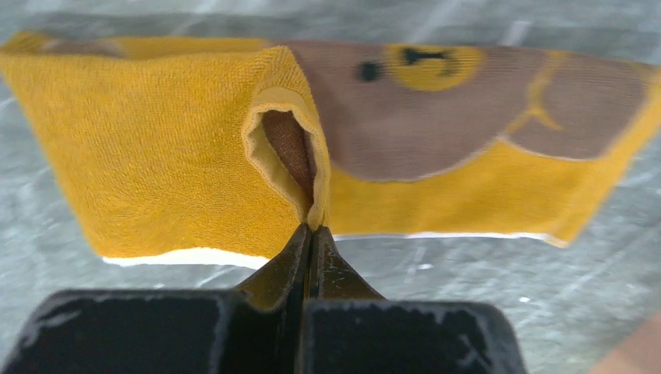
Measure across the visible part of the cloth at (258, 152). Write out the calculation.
Actual size ≈ 33.0 cm
Edges: (43, 147), (628, 163)
Size in pixels = √((628 − 43)² + (163 − 147)²) = 585 px
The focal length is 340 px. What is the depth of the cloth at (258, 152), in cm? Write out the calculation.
Distance from the camera = focal length × actual size ÷ size in pixels = 340 × 33.0 ÷ 585 = 19.2 cm
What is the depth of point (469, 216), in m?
0.221
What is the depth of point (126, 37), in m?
0.159
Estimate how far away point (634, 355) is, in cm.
34.1
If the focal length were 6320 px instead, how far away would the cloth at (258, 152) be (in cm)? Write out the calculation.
Distance from the camera = focal length × actual size ÷ size in pixels = 6320 × 33.0 ÷ 585 = 356.5 cm
